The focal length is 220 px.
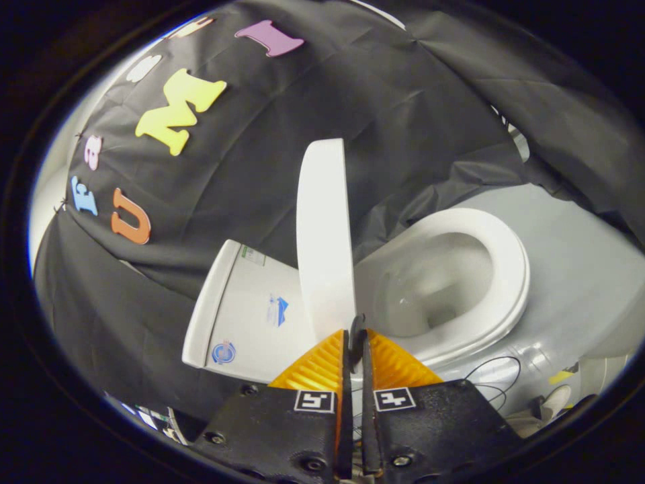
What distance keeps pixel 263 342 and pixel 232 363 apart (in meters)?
0.09

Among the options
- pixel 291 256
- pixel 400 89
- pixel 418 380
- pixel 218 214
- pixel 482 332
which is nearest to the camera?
pixel 418 380

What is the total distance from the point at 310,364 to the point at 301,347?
37.6 cm

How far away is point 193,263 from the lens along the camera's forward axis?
1.09 meters

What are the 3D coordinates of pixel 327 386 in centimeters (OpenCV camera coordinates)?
(-0.1, 7.2, 7.3)

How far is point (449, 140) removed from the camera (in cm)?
77.1

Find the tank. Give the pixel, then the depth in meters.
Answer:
[246, 309], 0.408 meters

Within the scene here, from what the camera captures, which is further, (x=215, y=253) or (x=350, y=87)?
(x=215, y=253)

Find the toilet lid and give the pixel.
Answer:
(323, 236)

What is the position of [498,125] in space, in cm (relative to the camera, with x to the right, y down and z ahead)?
(70.9, -58.2, 53.5)

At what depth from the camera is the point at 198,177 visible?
824mm

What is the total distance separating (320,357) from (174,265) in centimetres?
131.1

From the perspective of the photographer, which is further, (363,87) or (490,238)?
(363,87)

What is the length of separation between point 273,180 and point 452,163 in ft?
2.88

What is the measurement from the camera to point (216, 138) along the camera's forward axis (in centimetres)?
72.8

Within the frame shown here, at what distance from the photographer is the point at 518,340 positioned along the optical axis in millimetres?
356

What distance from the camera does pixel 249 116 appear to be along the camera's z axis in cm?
69.9

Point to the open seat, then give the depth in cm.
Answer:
[507, 269], 25.3 cm

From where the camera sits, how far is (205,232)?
100.1cm

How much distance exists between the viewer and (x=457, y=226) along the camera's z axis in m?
0.38
